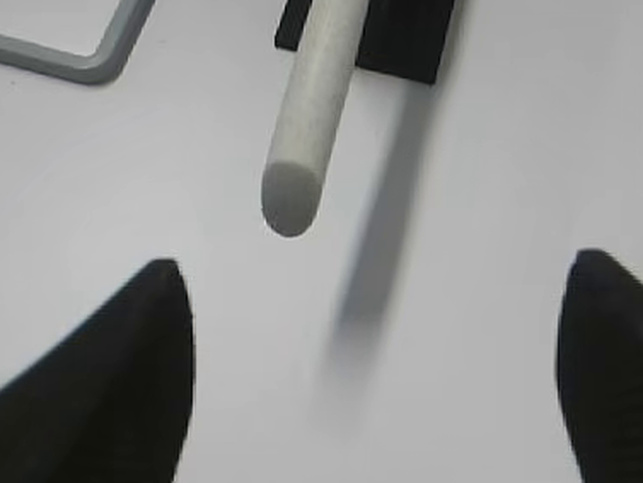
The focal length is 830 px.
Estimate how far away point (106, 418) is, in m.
0.086
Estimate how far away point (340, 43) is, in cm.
26.0
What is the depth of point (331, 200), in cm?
36.1
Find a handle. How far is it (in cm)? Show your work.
Pixel: (309, 116)
Edge pixels: (302, 37), (356, 51)
Apparent span = sqrt((356 - 302)^2 + (51 - 37)^2) = 56 px
Physical span ≈ 1.8 cm
Depth = focal length * physical span / apparent span = 830 * 1.8 / 56 = 26.7 cm
